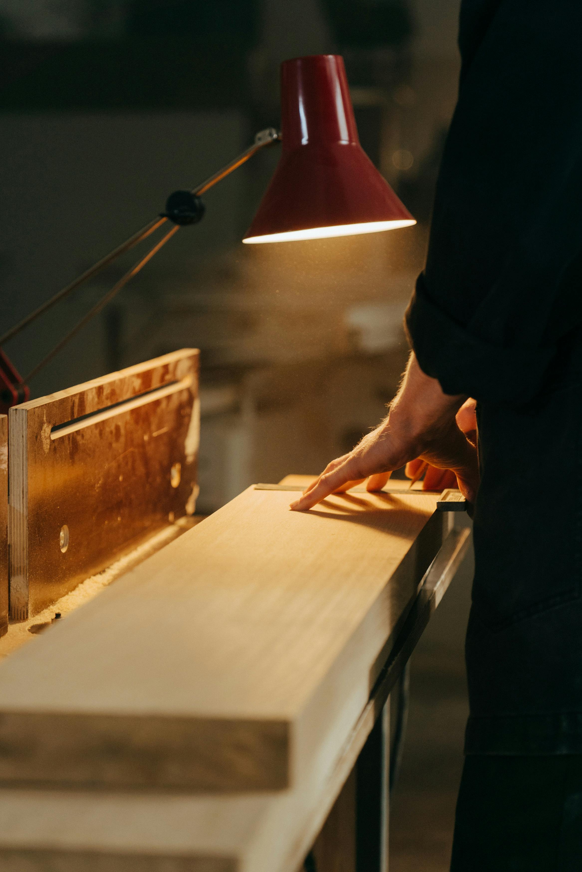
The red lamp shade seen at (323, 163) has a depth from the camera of 113.8 cm.
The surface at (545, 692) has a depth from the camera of 86.7 cm.
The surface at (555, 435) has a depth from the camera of 87.0 cm.
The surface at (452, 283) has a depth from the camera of 87.2 cm.
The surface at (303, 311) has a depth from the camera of 161.0 cm.
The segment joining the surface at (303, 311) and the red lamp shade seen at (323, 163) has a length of 48.0 cm.
